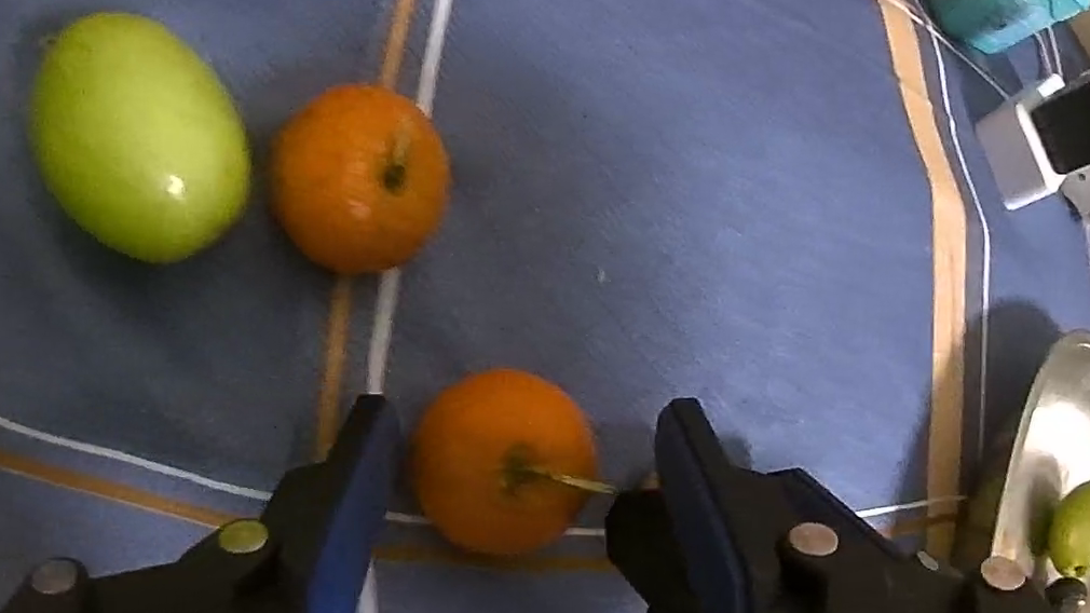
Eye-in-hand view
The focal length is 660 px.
[request] If the orange at (356, 165) should be pushed toward the green fruit at (140, 146), do the fingers go on its left or right side in the camera image?
[reply] Right.
[request] If you traced a finger across the picture starting from its left side, would it hit the green fruit at (140, 146) after the orange at (356, 165)?
[reply] No.
